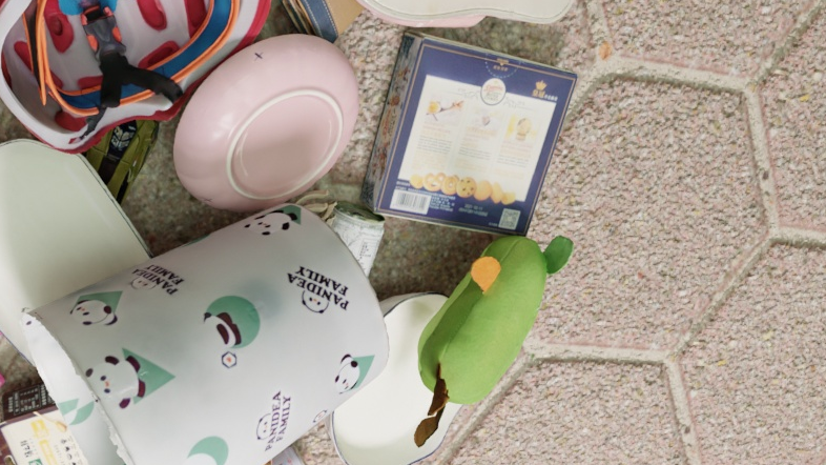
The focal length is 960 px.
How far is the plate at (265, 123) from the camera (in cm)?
88.6
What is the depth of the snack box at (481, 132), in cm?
98.3
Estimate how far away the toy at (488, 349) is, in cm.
96.6
